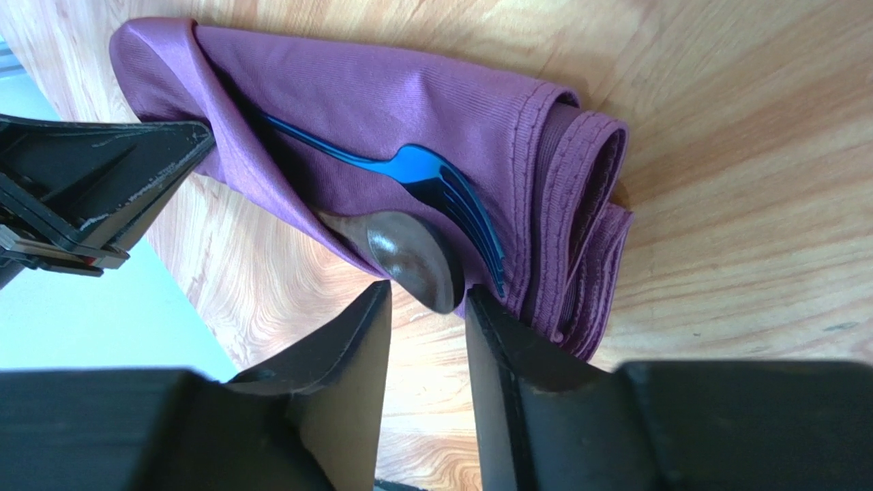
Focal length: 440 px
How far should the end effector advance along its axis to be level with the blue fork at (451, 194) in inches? In the pointing direction, the distance still to close between the jaws and the blue fork at (451, 194) is 0.4 inches.
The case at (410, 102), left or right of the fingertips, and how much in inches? With respect to the gripper tips, the lateral displacement of the case at (410, 102) is 0.2 inches to the left.
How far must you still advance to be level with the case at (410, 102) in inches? For the fingertips to be even with the case at (410, 102), the arm must advance 1.0 inches.
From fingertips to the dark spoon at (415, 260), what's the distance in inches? The dark spoon at (415, 260) lies roughly 0.6 inches from the fingertips.
